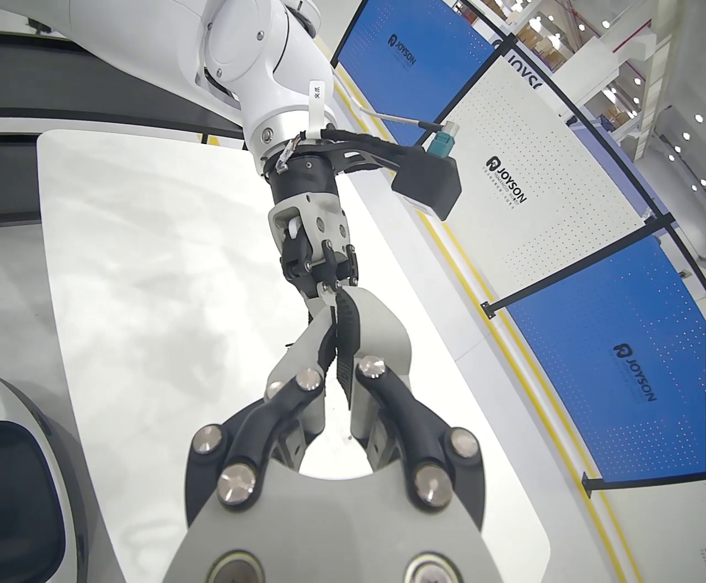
Question: Which one is closer to the lens, the spot at pixel (245,39) or the spot at pixel (492,215), in this image?
Answer: the spot at pixel (245,39)

Question: What distance is the spot at pixel (510,251) from the camera at in feet?
Answer: 6 feet

Question: I'd like to know which is nearer the camera: the spot at pixel (484,487) or the spot at pixel (570,446).
Answer: the spot at pixel (484,487)

